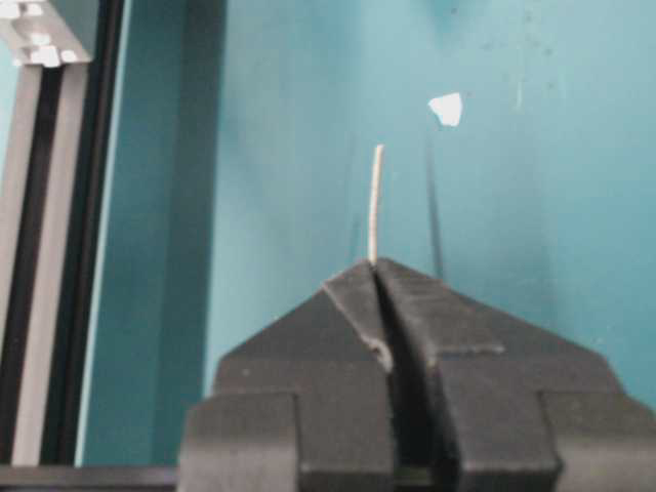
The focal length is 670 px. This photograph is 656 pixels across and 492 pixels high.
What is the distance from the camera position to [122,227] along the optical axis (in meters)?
0.208

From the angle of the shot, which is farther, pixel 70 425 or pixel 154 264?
pixel 154 264

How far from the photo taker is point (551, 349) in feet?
0.293

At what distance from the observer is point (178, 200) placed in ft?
0.687

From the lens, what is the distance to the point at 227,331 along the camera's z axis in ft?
0.646

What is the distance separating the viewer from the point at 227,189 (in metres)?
0.210

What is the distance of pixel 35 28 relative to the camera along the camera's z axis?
0.546ft

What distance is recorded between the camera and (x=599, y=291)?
0.641 ft

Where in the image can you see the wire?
[376,200]

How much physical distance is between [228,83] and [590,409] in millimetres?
174

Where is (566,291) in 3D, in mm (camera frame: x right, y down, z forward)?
(71, 11, 196)

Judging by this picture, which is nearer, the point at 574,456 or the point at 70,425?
the point at 574,456

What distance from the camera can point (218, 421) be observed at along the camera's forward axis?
7.3cm

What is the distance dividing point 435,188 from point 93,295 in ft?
0.346

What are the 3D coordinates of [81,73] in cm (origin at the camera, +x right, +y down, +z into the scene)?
(-6.6, -5.0, 18.1)

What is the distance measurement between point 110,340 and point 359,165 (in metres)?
0.093

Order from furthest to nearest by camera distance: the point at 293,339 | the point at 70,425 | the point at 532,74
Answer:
the point at 532,74 → the point at 70,425 → the point at 293,339
